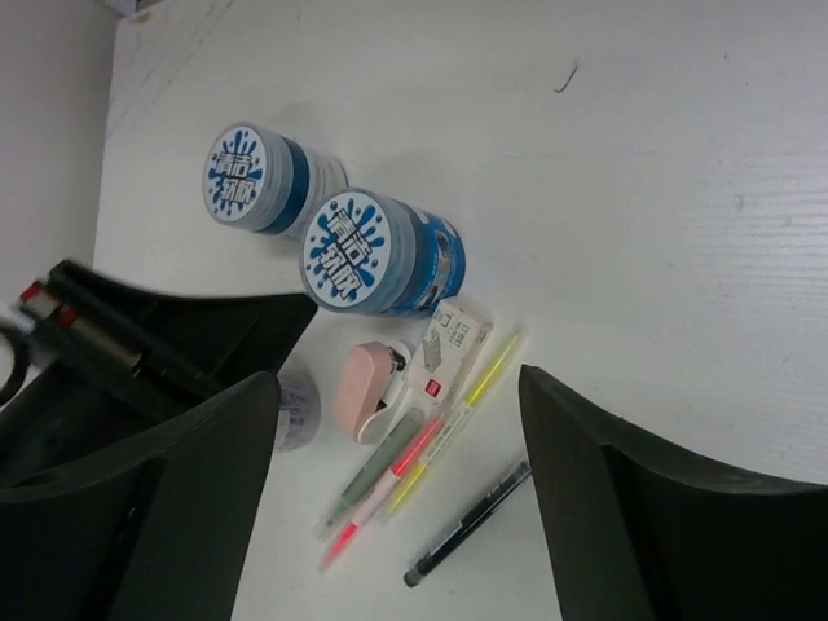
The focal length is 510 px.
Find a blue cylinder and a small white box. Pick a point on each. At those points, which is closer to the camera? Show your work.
Blue cylinder: pixel (378, 255), depth ~ 24.3 cm
Small white box: pixel (458, 330), depth ~ 28.1 cm
Compare the depths: 24.3 < 28.1
Answer: blue cylinder
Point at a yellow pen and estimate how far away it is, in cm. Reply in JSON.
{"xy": [463, 410], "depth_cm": 28.7}
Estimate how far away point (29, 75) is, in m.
0.531
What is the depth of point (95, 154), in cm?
58.4
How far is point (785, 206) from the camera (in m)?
0.212
